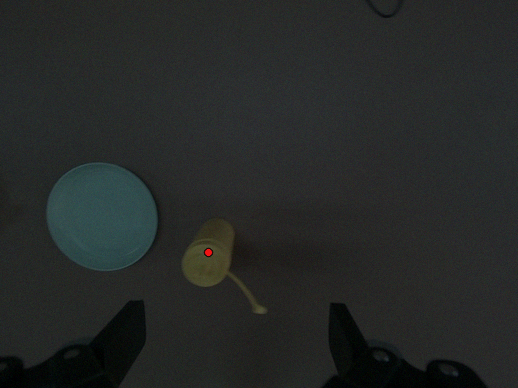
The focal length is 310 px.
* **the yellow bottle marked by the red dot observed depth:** 41.7 centimeters
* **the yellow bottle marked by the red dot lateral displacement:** left by 5.7 centimeters
